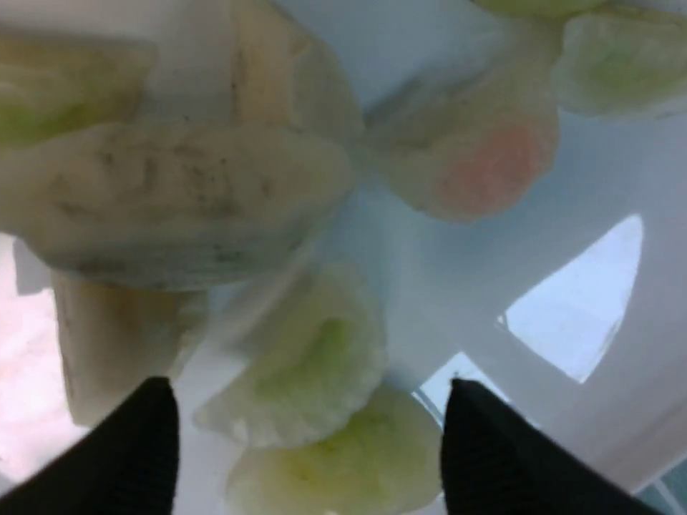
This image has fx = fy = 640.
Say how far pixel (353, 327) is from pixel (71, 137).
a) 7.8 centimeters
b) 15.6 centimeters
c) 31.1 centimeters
a
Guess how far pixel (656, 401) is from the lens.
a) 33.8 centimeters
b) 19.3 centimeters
b
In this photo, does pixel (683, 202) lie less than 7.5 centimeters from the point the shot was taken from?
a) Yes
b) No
b
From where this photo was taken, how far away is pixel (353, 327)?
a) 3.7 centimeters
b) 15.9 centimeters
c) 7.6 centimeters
b
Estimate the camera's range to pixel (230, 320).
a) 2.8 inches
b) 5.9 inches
b
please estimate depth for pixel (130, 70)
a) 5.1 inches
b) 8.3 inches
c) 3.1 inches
a
